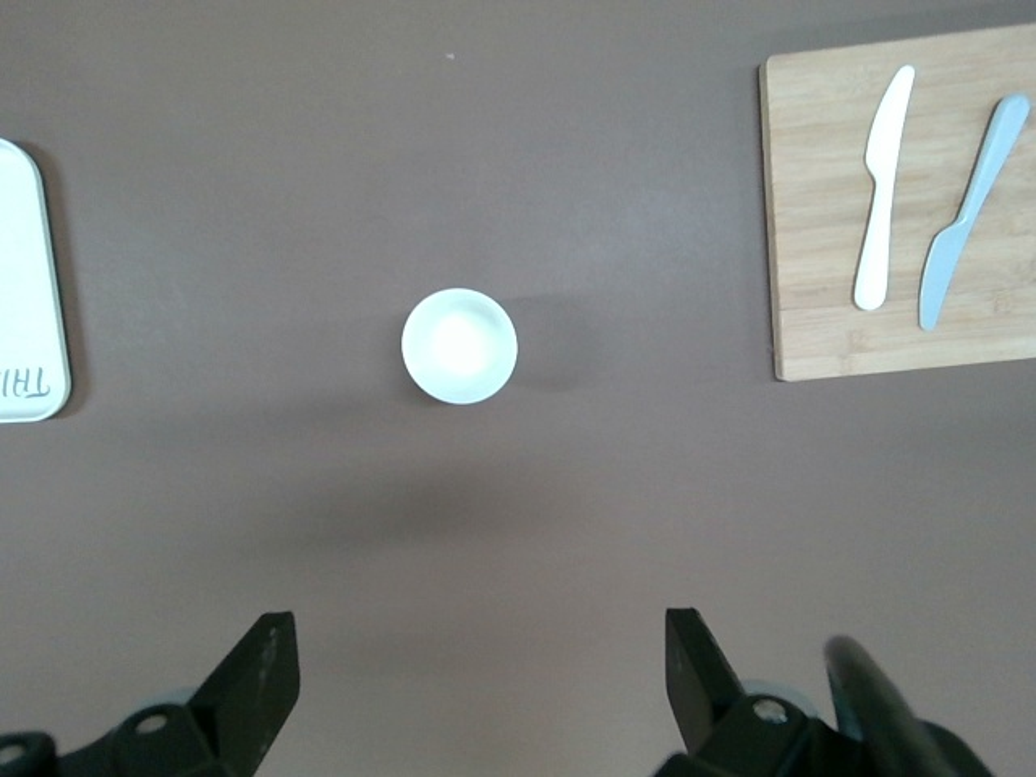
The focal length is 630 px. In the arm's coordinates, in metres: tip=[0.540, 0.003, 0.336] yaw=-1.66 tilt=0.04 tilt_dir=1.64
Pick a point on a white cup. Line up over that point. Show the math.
White cup: at (458, 335)
Going straight down, the gripper lands at: (522, 413)
Gap right in the picture ≈ -0.042 m
Gap up in the picture ≈ 0.065 m
Picture right, in the arm's axes = (cos(yaw), sin(yaw)) = (cos(-1.66), sin(-1.66)) = (-0.089, -0.996)
Picture up, in the arm's axes = (-sin(yaw), cos(yaw)) = (0.996, -0.089)
Move = gap right * picture right + gap up * picture up = -0.042 * (-0.089, -0.996) + 0.065 * (0.996, -0.089) = (0.068, 0.036) m
Target = tip + move = (0.540, 0.003) + (0.068, 0.036) = (0.608, 0.039) m
Length of the move = sqrt(0.068^2 + 0.036^2) = 0.077 m
Already lined up (within 0.02 m)? 0.077 >= 0.02, so no
